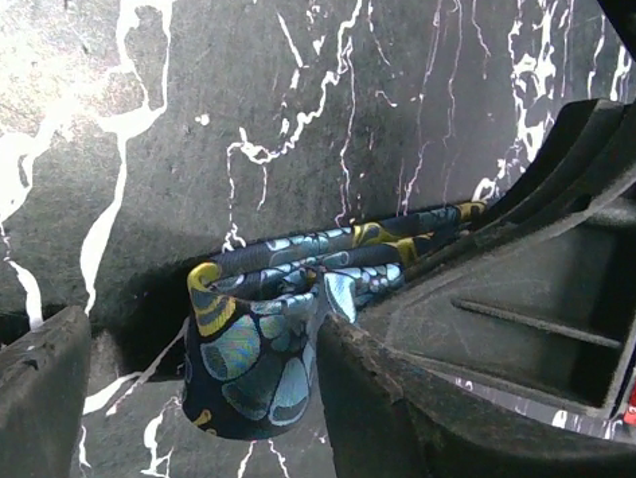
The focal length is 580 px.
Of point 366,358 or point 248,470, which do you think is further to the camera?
point 248,470

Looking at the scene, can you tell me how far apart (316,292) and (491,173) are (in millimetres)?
149

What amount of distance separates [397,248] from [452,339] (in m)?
0.041

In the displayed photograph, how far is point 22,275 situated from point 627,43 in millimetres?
234

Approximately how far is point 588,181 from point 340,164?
0.249 feet

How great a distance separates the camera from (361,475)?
10.7cm

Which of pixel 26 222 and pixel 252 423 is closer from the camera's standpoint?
pixel 26 222

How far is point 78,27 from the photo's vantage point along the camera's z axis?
0.131m

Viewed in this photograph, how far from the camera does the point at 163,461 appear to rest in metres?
0.169

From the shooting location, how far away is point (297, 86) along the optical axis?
0.616 ft

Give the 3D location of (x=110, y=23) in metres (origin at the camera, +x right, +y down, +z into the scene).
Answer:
(-0.051, -0.053, 0.137)

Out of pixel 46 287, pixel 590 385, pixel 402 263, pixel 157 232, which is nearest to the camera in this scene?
pixel 46 287

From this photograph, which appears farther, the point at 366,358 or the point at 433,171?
the point at 433,171

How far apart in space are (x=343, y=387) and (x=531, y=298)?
0.330 ft

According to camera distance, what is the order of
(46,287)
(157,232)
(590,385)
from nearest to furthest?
(46,287)
(157,232)
(590,385)

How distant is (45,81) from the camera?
12.7 centimetres

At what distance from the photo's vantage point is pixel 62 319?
0.126m

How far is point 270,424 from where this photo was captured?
0.152 meters

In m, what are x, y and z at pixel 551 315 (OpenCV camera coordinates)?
(0.073, 0.025, 0.201)

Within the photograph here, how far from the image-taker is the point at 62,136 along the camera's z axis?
132 millimetres

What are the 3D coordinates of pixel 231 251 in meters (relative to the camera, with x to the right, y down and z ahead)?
(-0.026, 0.004, 0.175)

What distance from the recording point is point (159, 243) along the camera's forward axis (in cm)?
15.7

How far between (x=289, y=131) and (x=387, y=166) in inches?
2.11
